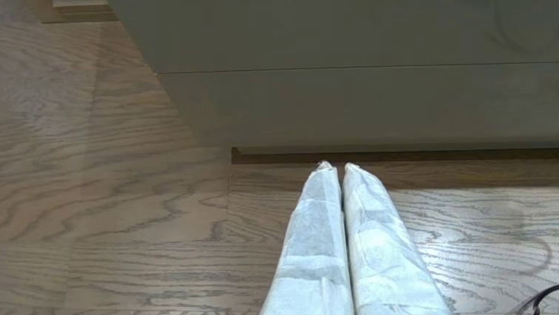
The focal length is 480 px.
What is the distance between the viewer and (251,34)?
1.995 feet

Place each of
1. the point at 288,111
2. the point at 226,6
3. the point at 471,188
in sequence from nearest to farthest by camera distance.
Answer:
the point at 226,6, the point at 288,111, the point at 471,188

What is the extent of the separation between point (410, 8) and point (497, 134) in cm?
36.5

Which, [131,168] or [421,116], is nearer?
[421,116]

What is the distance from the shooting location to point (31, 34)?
1.175 m

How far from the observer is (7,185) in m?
1.030

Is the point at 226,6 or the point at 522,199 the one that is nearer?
the point at 226,6

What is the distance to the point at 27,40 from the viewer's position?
1.170 meters

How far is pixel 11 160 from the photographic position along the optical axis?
3.447ft

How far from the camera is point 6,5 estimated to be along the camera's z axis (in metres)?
1.217

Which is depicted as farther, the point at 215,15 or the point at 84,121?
the point at 84,121

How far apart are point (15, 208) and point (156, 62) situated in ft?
1.852

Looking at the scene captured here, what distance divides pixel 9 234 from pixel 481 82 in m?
0.928

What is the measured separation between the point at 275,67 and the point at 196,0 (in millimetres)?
134

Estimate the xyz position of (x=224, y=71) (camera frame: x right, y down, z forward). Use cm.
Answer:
(-7.2, -11.3, 66.3)

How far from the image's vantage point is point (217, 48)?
24.78 inches

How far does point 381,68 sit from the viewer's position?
2.158ft

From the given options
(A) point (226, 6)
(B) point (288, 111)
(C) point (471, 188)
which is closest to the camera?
(A) point (226, 6)

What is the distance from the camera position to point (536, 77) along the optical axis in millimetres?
665

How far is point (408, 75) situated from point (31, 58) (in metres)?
0.895

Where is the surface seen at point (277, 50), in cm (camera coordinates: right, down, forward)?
(-0.1, -13.3, 62.4)

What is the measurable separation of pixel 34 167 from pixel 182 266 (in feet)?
1.304

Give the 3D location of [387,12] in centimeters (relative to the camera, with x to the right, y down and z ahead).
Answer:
(12.5, -16.5, 57.0)
